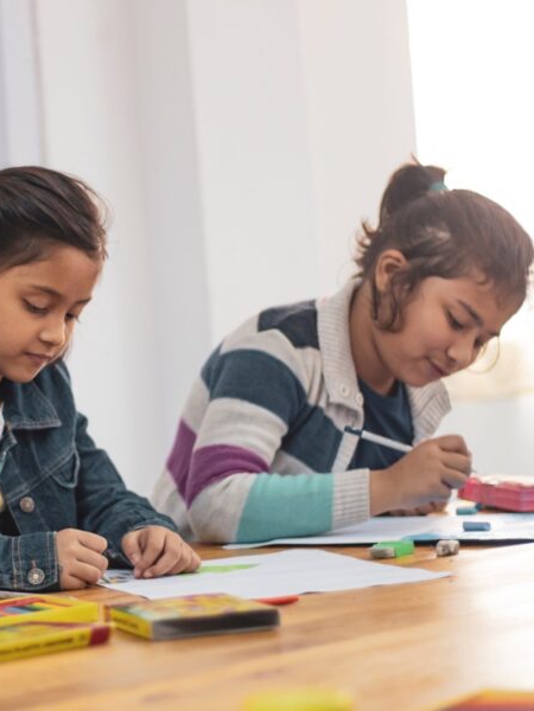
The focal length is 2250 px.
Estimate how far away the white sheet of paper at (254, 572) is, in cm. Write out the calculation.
Endpoints: (103, 585), (446, 574)
Actual size ≈ 24.6 cm
Size in the image = √((446 - 103)² + (585 - 574)²) = 343 px
Depth = focal length × actual size / size in the image = 2250 × 24.6 / 343 = 161.4 cm
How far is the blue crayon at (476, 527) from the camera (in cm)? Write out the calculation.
Endpoints: (462, 526), (491, 526)
Actual size ≈ 2.4 cm
Size in the image = 491 - 462 = 29 px
Depth = focal length × actual size / size in the image = 2250 × 2.4 / 29 = 186.2 cm
